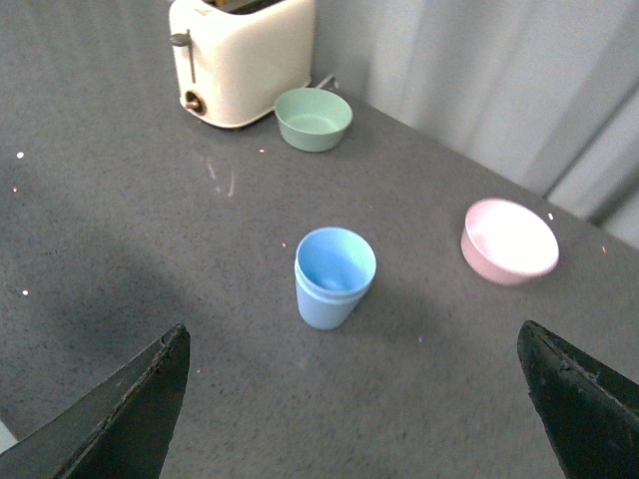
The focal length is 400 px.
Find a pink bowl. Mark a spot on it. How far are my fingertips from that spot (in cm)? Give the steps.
Where the fingertips would meet: pixel (351, 333), depth ≈ 10.0 cm
Pink bowl: pixel (509, 240), depth ≈ 54.4 cm
Forward = object depth - fingertip depth = 54.4 - 10.0 = 44.4 cm
Right of the fingertips ≈ 25.3 cm
Down from the fingertips ≈ -2.7 cm
Straight-line distance = sqrt(forward^2 + right^2 + down^2) = sqrt(44.4^2 + 25.3^2 + (-2.7)^2) = 51.2 cm
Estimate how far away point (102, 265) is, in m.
0.447
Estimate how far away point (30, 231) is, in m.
0.464
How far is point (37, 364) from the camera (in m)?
0.374
